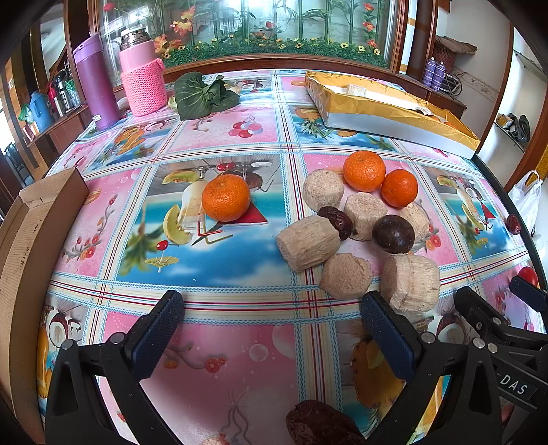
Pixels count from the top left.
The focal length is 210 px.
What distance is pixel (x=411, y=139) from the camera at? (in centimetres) 22.5 centimetres
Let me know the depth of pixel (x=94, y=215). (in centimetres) 15.3 centimetres
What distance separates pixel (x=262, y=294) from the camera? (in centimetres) 11.6 centimetres
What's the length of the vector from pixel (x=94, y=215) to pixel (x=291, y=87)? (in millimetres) 387 millimetres
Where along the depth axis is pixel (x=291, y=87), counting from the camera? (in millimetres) 339 millimetres
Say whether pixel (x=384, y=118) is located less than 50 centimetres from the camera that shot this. yes
